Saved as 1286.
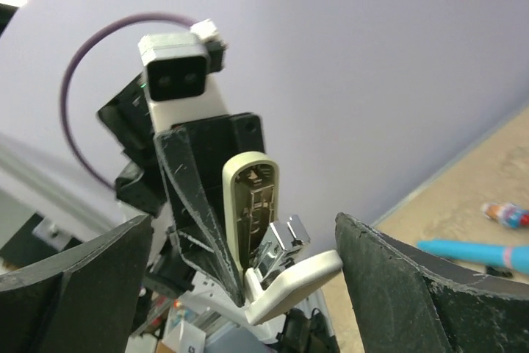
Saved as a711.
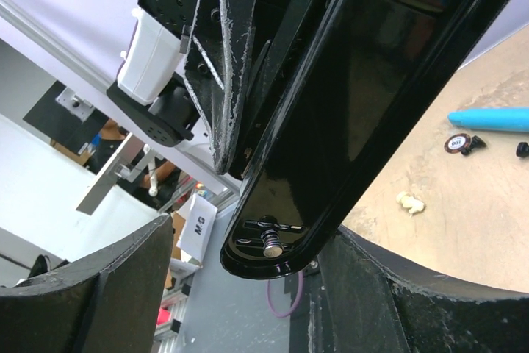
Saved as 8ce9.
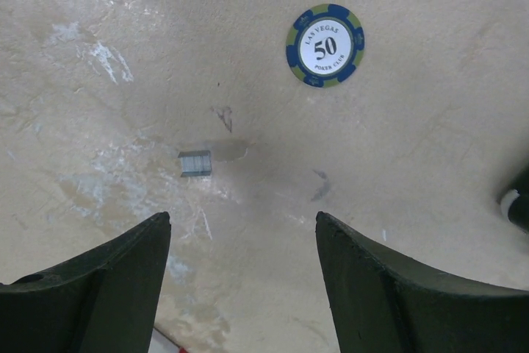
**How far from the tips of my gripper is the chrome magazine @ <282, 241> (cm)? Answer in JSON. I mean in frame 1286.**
{"result_cm": 2.0}

